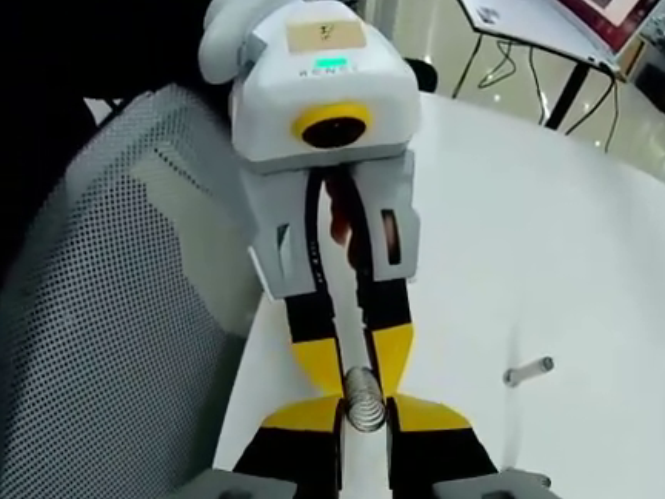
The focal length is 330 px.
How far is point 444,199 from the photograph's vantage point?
0.34 metres

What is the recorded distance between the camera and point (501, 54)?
191.3 centimetres

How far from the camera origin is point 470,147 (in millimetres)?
384

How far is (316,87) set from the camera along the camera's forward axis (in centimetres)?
8.7

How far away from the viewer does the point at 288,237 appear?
0.488ft

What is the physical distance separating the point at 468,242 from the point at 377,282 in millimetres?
195

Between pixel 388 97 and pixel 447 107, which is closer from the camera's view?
pixel 388 97

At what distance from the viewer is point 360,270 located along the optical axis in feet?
0.52

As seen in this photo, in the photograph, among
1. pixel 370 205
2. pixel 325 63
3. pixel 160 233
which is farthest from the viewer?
pixel 160 233

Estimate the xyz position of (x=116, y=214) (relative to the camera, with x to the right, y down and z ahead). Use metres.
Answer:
(-0.141, -0.023, 0.178)

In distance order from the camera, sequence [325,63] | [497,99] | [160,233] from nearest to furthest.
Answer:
[325,63], [160,233], [497,99]

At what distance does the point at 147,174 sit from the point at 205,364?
0.533ft

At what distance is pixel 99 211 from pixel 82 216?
0.50 inches

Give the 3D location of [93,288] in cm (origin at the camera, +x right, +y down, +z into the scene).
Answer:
(-15.2, 2.3, 16.5)

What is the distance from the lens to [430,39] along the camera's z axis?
199.9cm

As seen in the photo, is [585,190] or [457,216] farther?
[585,190]

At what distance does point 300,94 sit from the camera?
0.09 m

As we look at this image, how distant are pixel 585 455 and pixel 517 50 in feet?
9.50

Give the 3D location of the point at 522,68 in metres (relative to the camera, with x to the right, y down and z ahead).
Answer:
(1.386, -1.369, 1.859)

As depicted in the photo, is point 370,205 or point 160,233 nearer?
point 370,205

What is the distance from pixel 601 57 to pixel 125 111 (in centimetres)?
59.7

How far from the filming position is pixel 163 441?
0.660 ft

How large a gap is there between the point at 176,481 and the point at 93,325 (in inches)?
6.09
